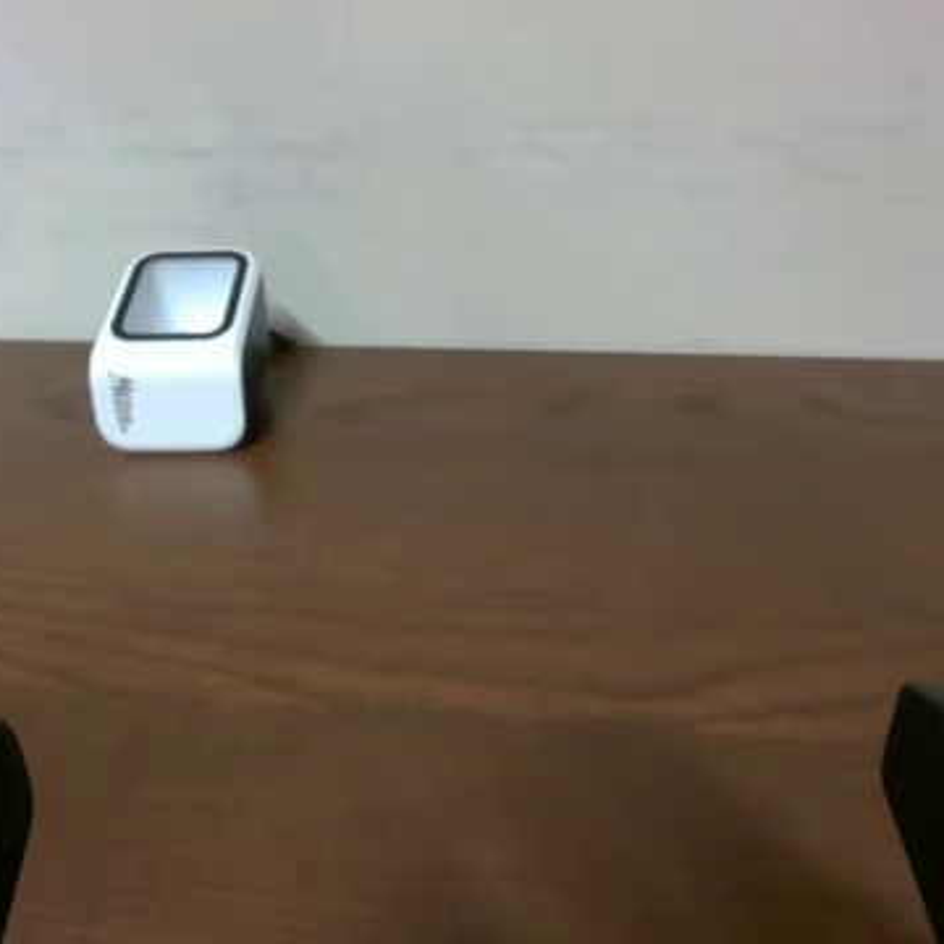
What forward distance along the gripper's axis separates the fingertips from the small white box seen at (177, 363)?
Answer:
Around 37.5 centimetres to go.
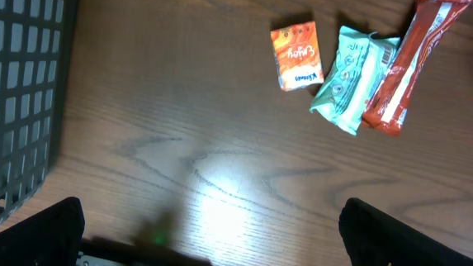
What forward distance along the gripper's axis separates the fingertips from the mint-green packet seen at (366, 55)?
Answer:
Around 23.2 centimetres to go.
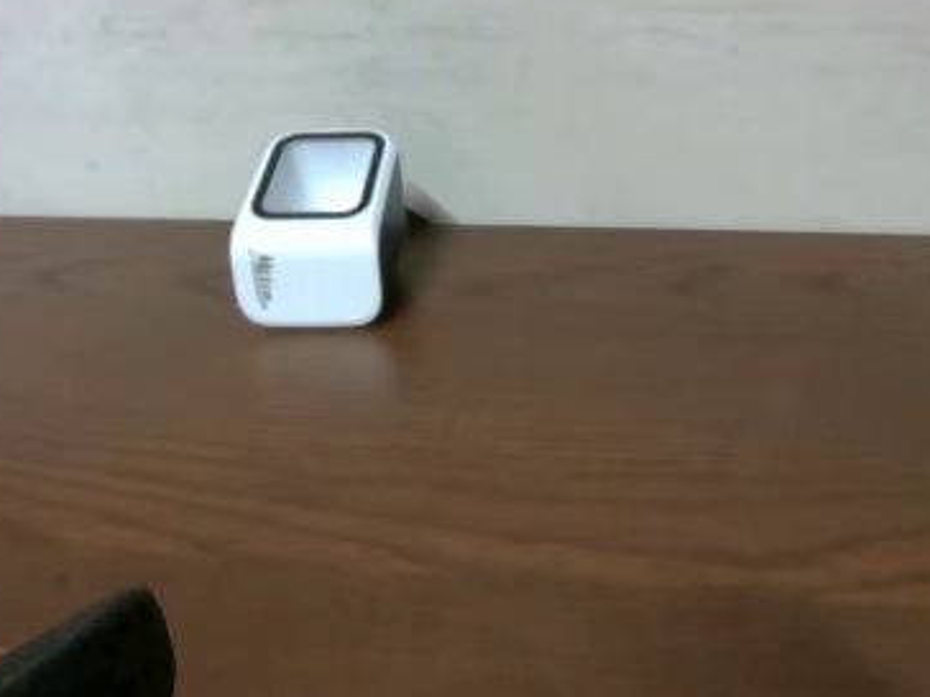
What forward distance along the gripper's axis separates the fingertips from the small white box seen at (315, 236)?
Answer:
Around 37.7 centimetres to go.
